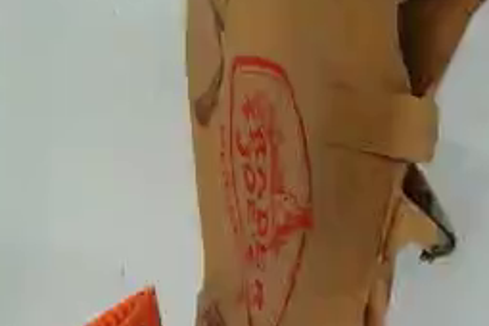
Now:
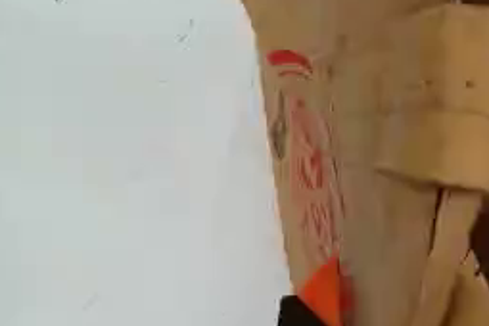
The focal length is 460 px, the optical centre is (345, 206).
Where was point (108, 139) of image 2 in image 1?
[145, 133]
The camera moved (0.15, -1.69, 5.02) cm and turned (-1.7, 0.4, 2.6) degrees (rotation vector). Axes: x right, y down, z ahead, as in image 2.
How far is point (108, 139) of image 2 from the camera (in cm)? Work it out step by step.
Same point in image 1: (145, 133)
Lens distortion: small
Without the rotation = (145, 133) rotated by (1.7, -0.4, -2.6) degrees = (137, 128)
Shift in x = 137 - 108 = 29 px
Pixels from centre = 137 - 345 = -208 px
Depth = (focal length * move right - pixels from centre * move ahead) / shift = (460 * 0.15 - (-208) * 5.02) / 29 = (69 - (-1044.16)) / 29 = 1113.16 / 29 = 38.4 cm
